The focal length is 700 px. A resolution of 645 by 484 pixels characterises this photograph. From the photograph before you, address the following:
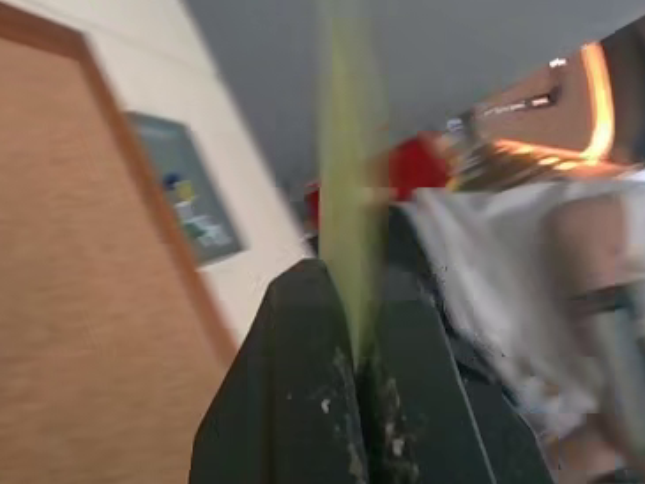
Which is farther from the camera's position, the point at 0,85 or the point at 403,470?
the point at 0,85

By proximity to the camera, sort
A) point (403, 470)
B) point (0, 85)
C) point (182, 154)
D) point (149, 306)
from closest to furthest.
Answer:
point (403, 470)
point (0, 85)
point (149, 306)
point (182, 154)

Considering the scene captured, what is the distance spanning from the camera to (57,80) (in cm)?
31.0

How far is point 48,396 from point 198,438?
15.6 centimetres

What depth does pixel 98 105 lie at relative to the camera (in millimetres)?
338

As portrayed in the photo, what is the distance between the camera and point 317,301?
0.255ft

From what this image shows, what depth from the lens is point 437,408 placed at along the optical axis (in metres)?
0.07

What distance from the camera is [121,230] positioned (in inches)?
11.79

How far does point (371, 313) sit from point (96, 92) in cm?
30.5

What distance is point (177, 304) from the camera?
1.038ft

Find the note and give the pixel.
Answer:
(347,128)

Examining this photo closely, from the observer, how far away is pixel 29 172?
0.25 meters

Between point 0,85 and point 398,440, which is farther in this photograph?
point 0,85

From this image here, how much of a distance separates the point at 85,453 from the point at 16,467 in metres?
0.03

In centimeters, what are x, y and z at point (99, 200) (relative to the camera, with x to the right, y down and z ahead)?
(-9.5, -1.8, 29.3)

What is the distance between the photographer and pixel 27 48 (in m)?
0.29

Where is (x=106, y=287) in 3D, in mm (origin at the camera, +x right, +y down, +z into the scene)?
(-83, 17, 266)
